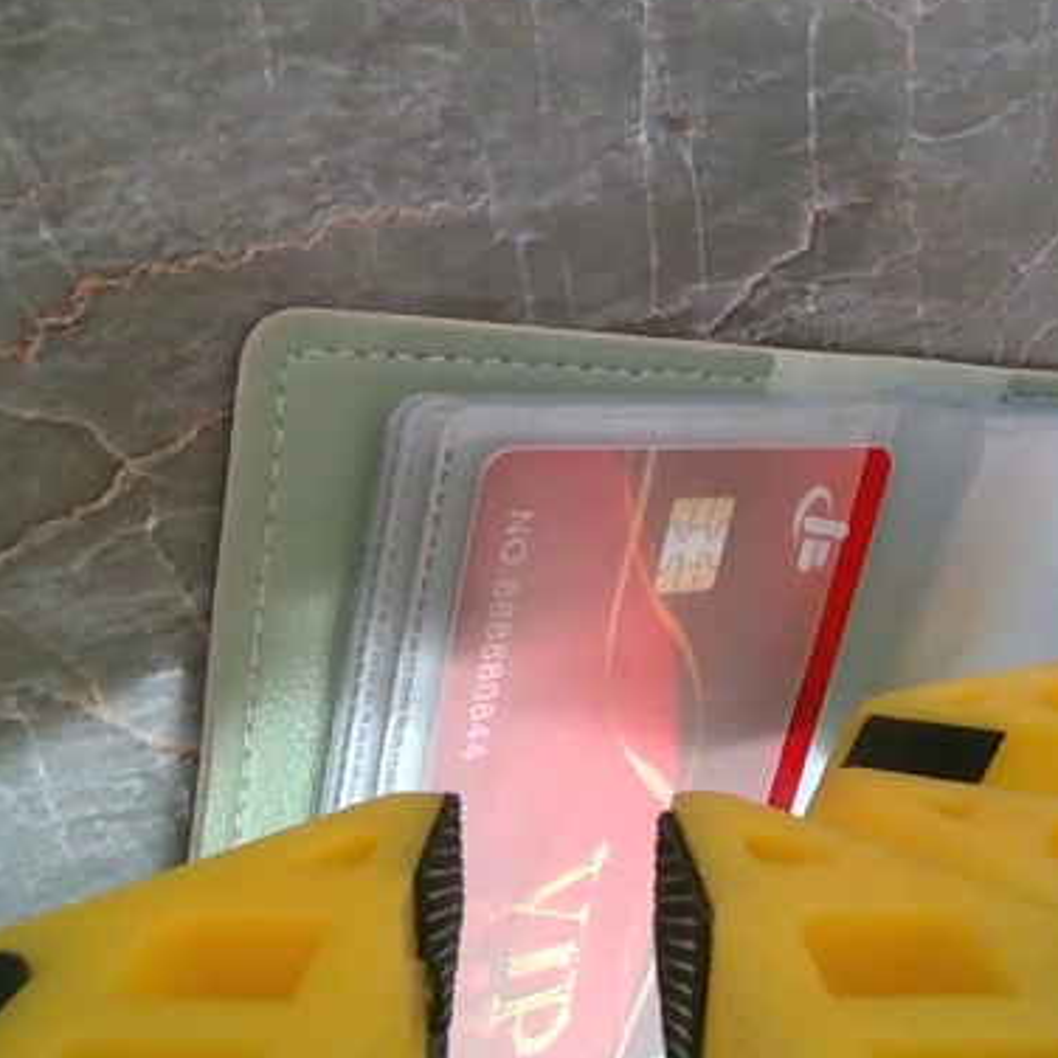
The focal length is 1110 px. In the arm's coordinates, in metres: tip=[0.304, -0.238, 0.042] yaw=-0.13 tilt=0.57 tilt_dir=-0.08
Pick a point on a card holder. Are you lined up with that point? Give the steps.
Card holder: at (322, 372)
Spot straight below the gripper: (455, 723)
Gap right in the image ≈ -0.007 m
Gap up in the image ≈ 0.034 m
Image right, in the arm's axes = (cos(yaw), sin(yaw)) = (cos(-0.13), sin(-0.13)) = (0.992, -0.130)
Image up, in the arm's axes = (-sin(yaw), cos(yaw)) = (0.130, 0.992)
Move = gap right * image right + gap up * image up = -0.007 * (0.992, -0.130) + 0.034 * (0.130, 0.992) = (-0.003, 0.035) m
New position = tip + move = (0.304, -0.238) + (-0.003, 0.035) = (0.301, -0.203) m
Distance to move = sqrt((-0.003)^2 + 0.035^2) = 0.035 m
Lined up (within 0.02 m)? 0.035 >= 0.02, so no
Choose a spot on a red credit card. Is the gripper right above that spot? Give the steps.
Red credit card: at (654, 597)
Spot straight below the gripper: (455, 723)
Gap right in the image ≈ 0.022 m
Gap up in the image ≈ 0.006 m
Image right, in the arm's axes = (cos(yaw), sin(yaw)) = (cos(-0.13), sin(-0.13)) = (0.992, -0.130)
Image up, in the arm's axes = (-sin(yaw), cos(yaw)) = (0.130, 0.992)
Move = gap right * image right + gap up * image up = 0.022 * (0.992, -0.130) + 0.006 * (0.130, 0.992) = (0.023, 0.003) m
New position = tip + move = (0.304, -0.238) + (0.023, 0.003) = (0.327, -0.235) m
Distance to move = sqrt(0.023^2 + 0.003^2) = 0.023 m
Lined up (within 0.02 m)? 0.023 >= 0.02, so no
